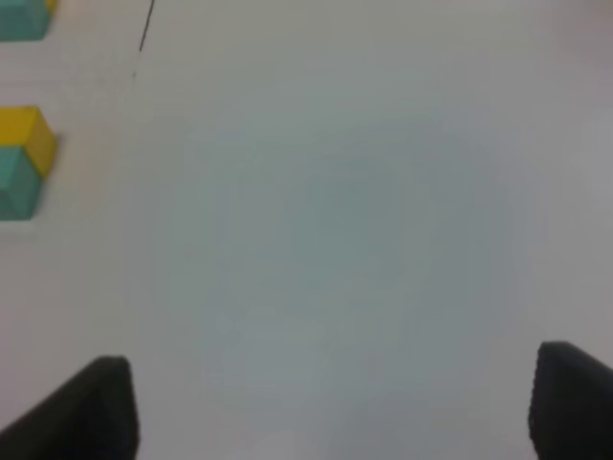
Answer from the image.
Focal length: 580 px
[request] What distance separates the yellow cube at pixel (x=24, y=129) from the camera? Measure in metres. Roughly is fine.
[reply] Around 0.43 metres.
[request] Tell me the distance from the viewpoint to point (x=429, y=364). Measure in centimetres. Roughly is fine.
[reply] About 36 centimetres from the camera.
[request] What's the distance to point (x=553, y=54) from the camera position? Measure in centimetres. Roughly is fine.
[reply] Depth: 53 centimetres.
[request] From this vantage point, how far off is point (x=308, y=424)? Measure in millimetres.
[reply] Point (x=308, y=424) sits about 342 millimetres away.
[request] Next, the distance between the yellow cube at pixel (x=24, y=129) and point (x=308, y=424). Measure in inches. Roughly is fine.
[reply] Roughly 12 inches in a straight line.
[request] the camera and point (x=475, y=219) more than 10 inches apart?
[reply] yes
